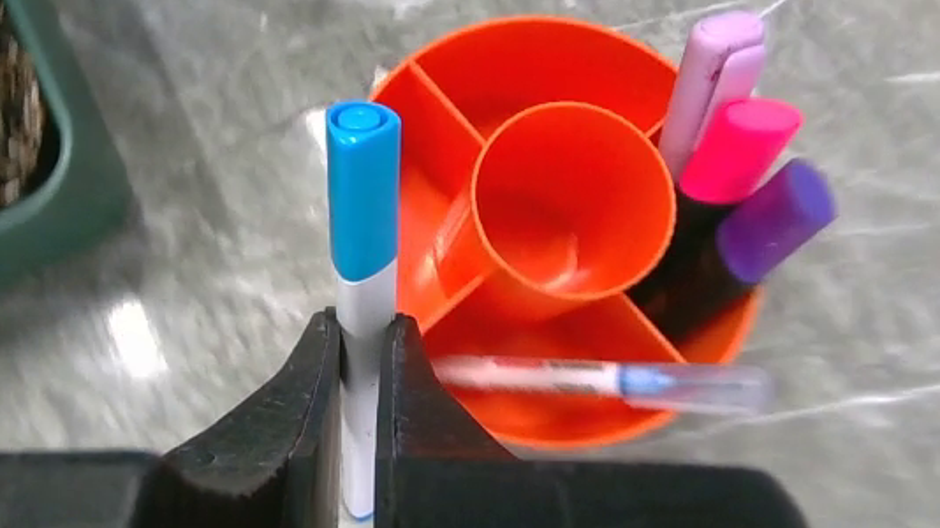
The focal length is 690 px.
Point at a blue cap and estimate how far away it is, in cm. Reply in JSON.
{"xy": [363, 131], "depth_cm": 10.6}
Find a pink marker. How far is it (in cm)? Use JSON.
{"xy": [726, 34], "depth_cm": 20.6}
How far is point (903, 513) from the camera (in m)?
0.302
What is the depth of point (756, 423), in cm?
31.0
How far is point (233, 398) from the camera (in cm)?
31.4
